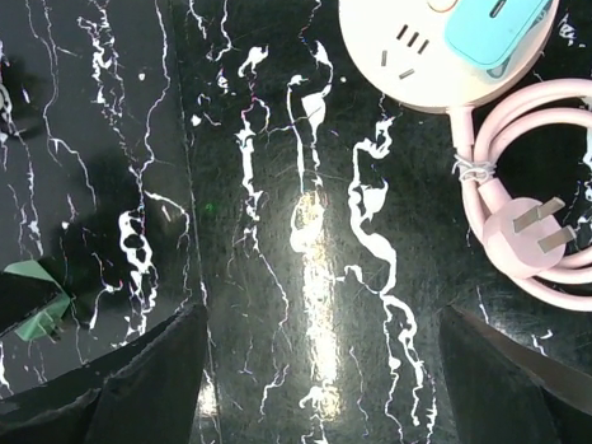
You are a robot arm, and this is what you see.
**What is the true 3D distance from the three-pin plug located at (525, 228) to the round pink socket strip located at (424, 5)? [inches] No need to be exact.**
My estimate is 4 inches.

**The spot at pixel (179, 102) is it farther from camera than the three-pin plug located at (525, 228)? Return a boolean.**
True

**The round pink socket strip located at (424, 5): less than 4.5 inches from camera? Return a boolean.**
False

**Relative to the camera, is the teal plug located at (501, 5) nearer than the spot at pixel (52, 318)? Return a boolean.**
True

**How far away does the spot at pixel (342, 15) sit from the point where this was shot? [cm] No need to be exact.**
I'd say 25 centimeters.

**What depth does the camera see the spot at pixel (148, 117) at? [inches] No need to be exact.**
Estimated at 13 inches.

